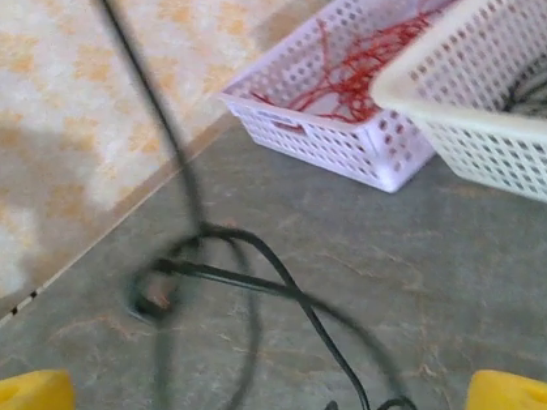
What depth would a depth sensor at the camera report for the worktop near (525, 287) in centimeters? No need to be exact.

33 cm

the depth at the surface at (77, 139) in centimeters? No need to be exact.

68 cm

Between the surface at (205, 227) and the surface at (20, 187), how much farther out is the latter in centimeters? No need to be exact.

10 cm

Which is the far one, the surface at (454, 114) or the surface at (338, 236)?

The surface at (338, 236)

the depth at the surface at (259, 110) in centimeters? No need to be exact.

52 cm

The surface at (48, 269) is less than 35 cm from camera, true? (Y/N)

N

